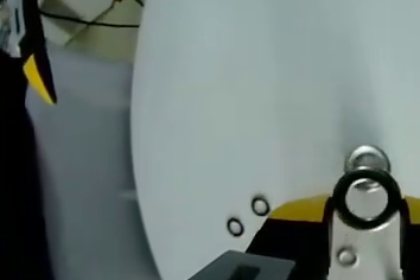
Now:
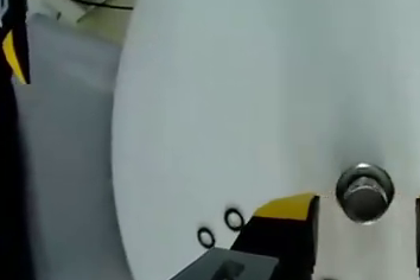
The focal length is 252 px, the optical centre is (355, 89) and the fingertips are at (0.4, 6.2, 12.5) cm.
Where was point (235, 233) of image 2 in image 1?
[259, 223]
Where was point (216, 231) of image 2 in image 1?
[244, 220]
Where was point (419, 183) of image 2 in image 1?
[411, 171]
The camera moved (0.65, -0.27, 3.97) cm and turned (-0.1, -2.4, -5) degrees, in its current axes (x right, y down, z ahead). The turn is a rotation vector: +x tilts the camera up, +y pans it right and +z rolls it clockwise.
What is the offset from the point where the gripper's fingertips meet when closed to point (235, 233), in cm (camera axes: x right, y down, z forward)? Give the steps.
Same point in image 1: (259, 223)
Lens distortion: too large to triangulate
Estimated depth ≈ 14.8 cm
Right of the camera ≈ -8.8 cm
Down from the camera ≈ 10.6 cm
From the fingertips = (right, down, depth) - fingertips = (-8.8, 10.6, 14.8) - (0.4, 6.2, 12.5) = (-9.2, 4.4, 2.3) cm
If I closed now, would that point be between the fingertips? no
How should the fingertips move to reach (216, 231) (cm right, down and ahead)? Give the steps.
Same point in image 1: (244, 220)
Lens distortion: too large to triangulate
Estimated depth ≈ 14.9 cm
Right of the camera ≈ -10.7 cm
Down from the camera ≈ 10.9 cm
From the fingertips = (right, down, depth) - fingertips = (-10.7, 10.9, 14.9) - (0.4, 6.2, 12.5) = (-11.1, 4.7, 2.4) cm
If I closed now, would that point be between the fingertips? no
